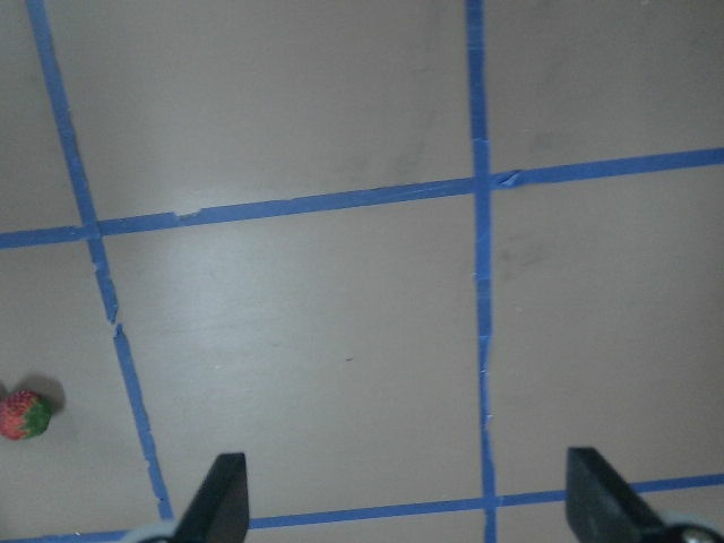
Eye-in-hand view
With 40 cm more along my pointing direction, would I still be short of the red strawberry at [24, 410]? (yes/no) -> No
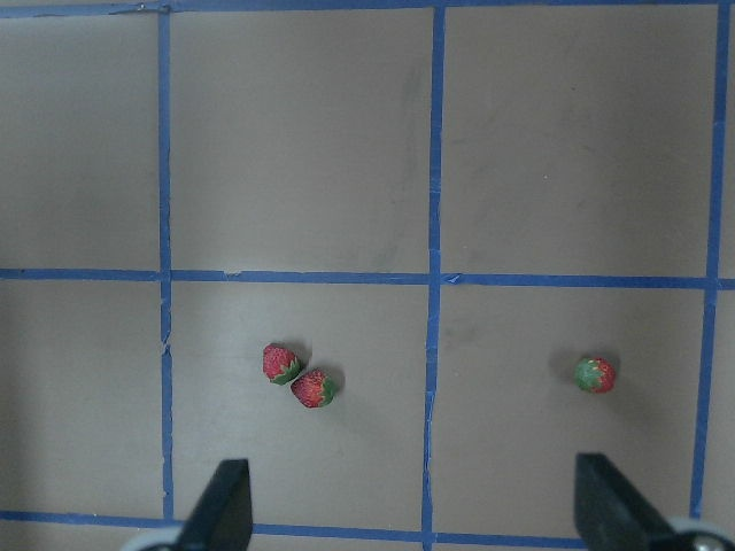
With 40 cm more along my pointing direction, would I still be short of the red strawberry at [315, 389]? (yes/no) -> No
